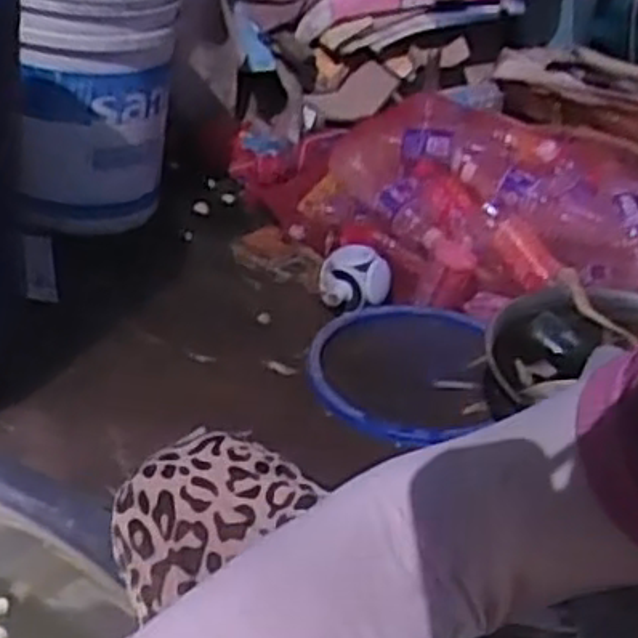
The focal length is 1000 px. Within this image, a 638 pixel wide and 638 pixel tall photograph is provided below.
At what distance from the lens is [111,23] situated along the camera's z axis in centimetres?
138.4

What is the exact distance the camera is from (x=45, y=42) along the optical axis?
4.485 ft

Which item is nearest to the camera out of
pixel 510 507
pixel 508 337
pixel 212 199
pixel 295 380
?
pixel 510 507

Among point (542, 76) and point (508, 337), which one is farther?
point (542, 76)

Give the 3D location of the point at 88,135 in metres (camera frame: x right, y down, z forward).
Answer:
(-0.337, -0.268, 1.493)

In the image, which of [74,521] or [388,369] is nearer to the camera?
[74,521]

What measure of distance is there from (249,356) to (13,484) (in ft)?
2.037

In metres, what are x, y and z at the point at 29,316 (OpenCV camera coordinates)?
(-0.367, -0.002, 1.273)

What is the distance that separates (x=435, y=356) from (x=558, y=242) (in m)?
0.248

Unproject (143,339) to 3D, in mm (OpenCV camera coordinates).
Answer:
(-237, 28, 1350)

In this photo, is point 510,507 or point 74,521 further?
point 74,521

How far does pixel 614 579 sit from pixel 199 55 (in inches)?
64.38

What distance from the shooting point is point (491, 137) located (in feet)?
5.072

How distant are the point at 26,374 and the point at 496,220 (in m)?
0.676

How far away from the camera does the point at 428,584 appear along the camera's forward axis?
0.389m

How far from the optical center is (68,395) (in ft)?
4.097

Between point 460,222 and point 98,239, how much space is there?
558mm

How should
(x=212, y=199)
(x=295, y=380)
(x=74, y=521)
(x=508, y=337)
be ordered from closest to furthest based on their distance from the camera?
(x=74, y=521)
(x=508, y=337)
(x=295, y=380)
(x=212, y=199)

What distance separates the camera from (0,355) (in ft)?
3.853

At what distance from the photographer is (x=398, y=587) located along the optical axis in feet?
1.255

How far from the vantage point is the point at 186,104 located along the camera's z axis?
1843 mm

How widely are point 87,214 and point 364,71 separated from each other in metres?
0.620

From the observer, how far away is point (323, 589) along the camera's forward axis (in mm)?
373
